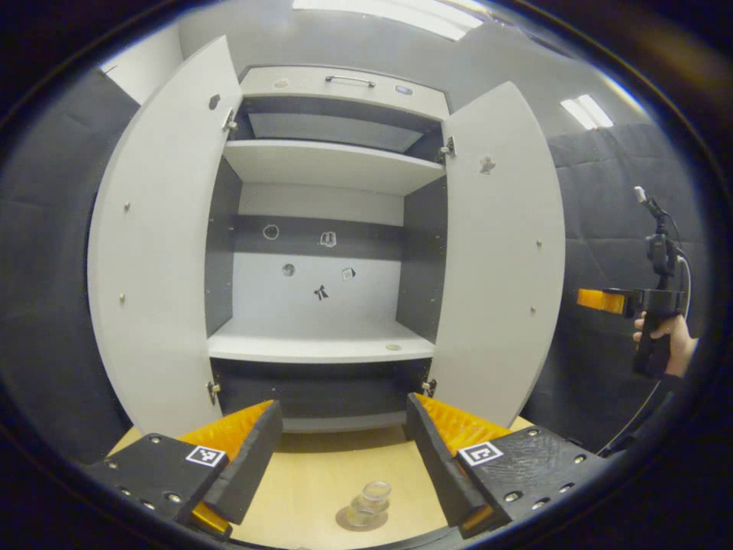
Quick sanity check: point x=437, y=160 more than 80 cm out from the camera?
1: No
2: Yes
Answer: 1
Could you check if point x=310, y=222 is closer to the camera than 100 cm?
1: Yes
2: No
Answer: 1
Estimate the camera's range to point x=257, y=149.
1: 22.5 cm
2: 40.4 cm
Answer: 2
Along the viewing direction, how far away is point x=327, y=334?
1: 29.5 cm
2: 57.5 cm
3: 112.1 cm
Answer: 2
Which is farther from the spot the photo was taken from, point x=225, y=339 or point x=325, y=410?
1: point x=325, y=410
2: point x=225, y=339
Answer: 1
